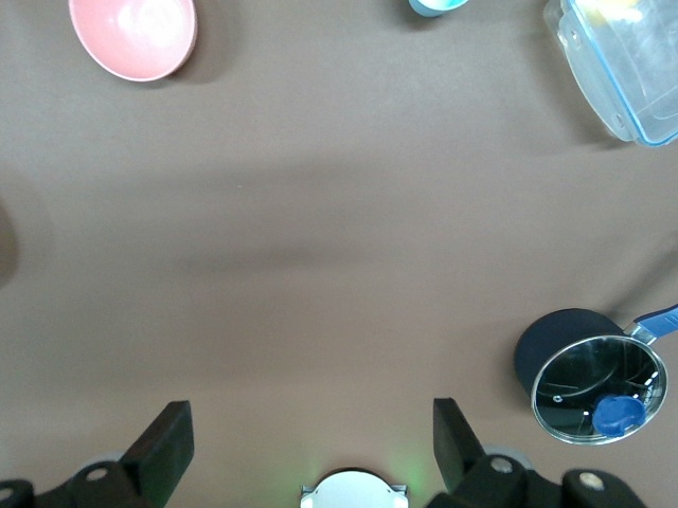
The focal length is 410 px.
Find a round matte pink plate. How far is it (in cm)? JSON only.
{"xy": [140, 39], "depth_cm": 49.8}
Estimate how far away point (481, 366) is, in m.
0.630
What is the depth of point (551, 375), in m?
0.552
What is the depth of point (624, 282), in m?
0.576
